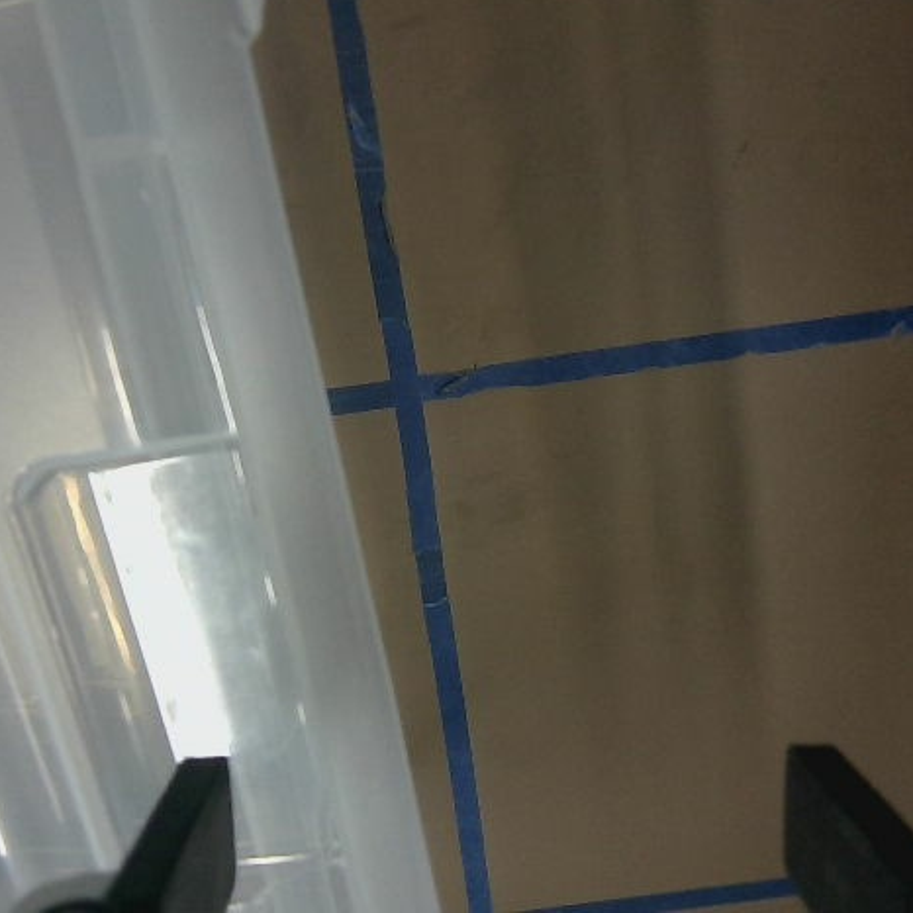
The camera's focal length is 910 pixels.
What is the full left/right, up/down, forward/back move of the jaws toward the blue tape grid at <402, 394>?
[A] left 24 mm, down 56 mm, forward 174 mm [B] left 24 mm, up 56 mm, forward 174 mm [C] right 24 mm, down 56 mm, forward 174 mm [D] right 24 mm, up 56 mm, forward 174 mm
B
